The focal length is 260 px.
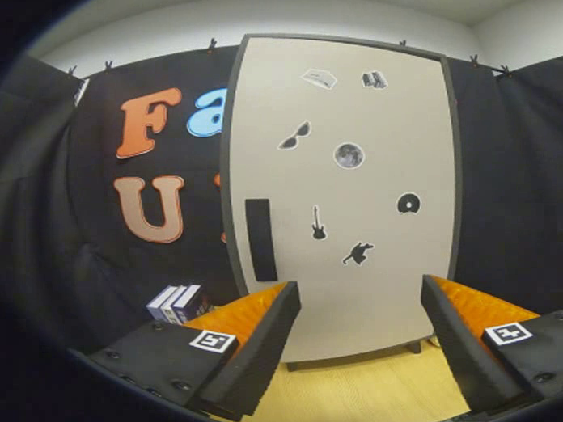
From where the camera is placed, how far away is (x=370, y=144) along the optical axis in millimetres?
360

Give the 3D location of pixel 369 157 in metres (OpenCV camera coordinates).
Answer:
(0.126, -0.090, 0.363)

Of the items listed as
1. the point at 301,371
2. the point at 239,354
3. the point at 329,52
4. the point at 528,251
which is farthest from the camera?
the point at 528,251

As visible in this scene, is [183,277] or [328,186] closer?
[328,186]

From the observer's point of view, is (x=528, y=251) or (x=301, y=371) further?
(x=528, y=251)

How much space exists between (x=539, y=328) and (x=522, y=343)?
0.01 metres

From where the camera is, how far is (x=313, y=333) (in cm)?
41.4

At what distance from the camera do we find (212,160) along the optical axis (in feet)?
3.04

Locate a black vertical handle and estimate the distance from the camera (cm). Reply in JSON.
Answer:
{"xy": [260, 239], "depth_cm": 33.9}

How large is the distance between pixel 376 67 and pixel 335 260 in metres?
0.36

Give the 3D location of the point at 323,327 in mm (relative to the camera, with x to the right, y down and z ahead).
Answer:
(58, 230, 411)

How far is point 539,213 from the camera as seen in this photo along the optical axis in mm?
764

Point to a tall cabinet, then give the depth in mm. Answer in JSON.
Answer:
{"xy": [343, 200], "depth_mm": 370}

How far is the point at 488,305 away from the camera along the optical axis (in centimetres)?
8.4

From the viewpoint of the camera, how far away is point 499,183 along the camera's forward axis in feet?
2.97

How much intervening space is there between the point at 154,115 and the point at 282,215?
0.89 metres

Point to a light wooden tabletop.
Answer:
(357, 394)

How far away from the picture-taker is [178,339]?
0.08 m

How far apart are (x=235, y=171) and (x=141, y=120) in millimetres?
855

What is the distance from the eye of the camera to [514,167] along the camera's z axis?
0.89 m
